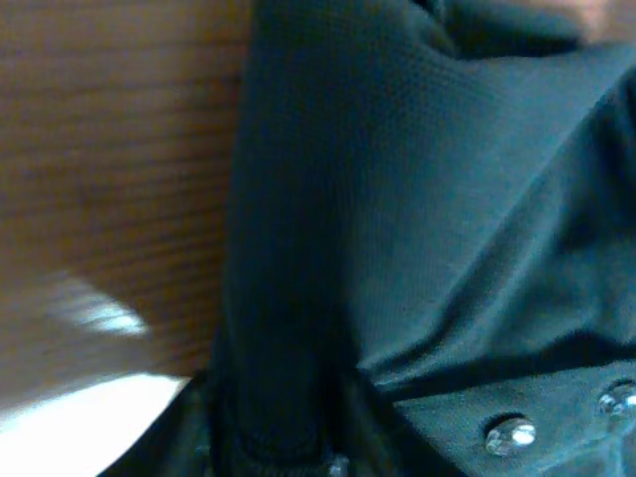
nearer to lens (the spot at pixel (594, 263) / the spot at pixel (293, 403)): The spot at pixel (293, 403).
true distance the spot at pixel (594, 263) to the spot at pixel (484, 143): 6.8 cm.
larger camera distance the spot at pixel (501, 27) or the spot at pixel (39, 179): The spot at pixel (501, 27).
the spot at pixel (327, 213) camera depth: 9.3 cm.
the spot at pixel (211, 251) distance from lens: 9.4 cm.
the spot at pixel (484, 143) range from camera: 10.5 cm.
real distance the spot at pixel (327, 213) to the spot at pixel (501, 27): 7.0 cm.
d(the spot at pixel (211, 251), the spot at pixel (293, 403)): 3.7 cm.
